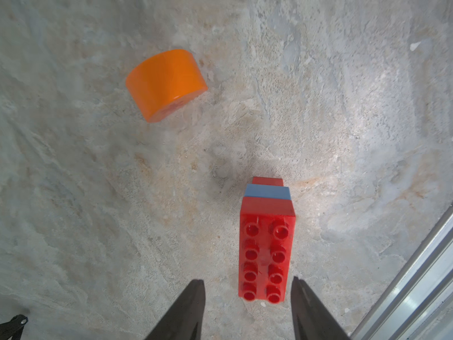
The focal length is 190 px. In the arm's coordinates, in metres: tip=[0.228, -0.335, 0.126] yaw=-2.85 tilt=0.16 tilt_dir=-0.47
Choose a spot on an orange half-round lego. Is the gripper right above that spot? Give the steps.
Orange half-round lego: at (166, 82)
Where the gripper would land: (252, 257)
Gap right in the picture ≈ -0.072 m
Gap up in the picture ≈ 0.096 m
Picture right, in the arm's axes = (cos(yaw), sin(yaw)) = (cos(-2.85), sin(-2.85)) = (-0.958, -0.287)
Picture up, in the arm's axes = (-sin(yaw), cos(yaw)) = (0.287, -0.958)
Move = gap right × picture right + gap up × picture up = -0.072 × (-0.958, -0.287) + 0.096 × (0.287, -0.958) = (0.097, -0.071) m
Target = tip + move = (0.228, -0.335) + (0.097, -0.071) = (0.325, -0.406) m
Length of the move = √(0.097² + (-0.071)²) = 0.120 m
Lined up (within 0.02 m)? 0.120 ≥ 0.02, so no
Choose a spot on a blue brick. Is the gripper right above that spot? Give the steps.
Blue brick: at (256, 190)
Where the gripper would land: (252, 257)
Gap right in the picture ≈ 0.000 m
Gap up in the picture ≈ 0.027 m
Picture right, in the arm's axes = (cos(yaw), sin(yaw)) = (cos(-2.85), sin(-2.85)) = (-0.958, -0.287)
Picture up, in the arm's axes = (-sin(yaw), cos(yaw)) = (0.287, -0.958)
Move = gap right × picture right + gap up × picture up = 0.000 × (-0.958, -0.287) + 0.027 × (0.287, -0.958) = (0.008, -0.026) m
Target = tip + move = (0.228, -0.335) + (0.008, -0.026) = (0.236, -0.361) m
Length of the move = √(0.008² + (-0.026)²) = 0.027 m
Lined up (within 0.02 m)? 0.027 ≥ 0.02, so no
